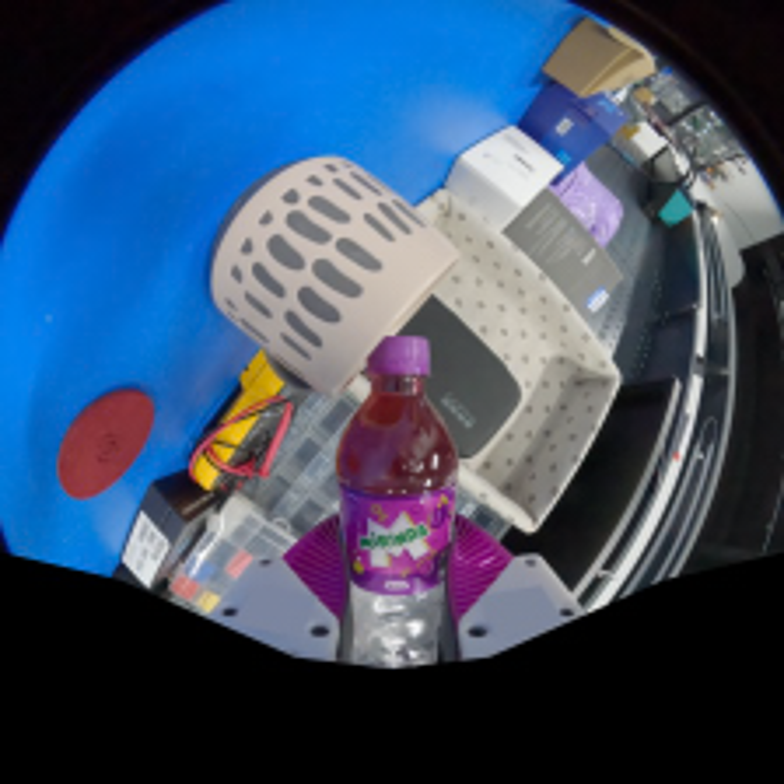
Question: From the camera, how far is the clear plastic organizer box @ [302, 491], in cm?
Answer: 35.5 cm

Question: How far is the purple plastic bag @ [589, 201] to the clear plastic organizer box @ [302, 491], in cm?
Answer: 65.0 cm

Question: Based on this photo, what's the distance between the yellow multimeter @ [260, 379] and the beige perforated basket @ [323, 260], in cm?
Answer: 18.7 cm

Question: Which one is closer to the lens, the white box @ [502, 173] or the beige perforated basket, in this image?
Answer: the beige perforated basket

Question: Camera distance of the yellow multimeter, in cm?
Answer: 25.4 cm

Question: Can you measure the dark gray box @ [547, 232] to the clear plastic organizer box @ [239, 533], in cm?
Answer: 55.6 cm

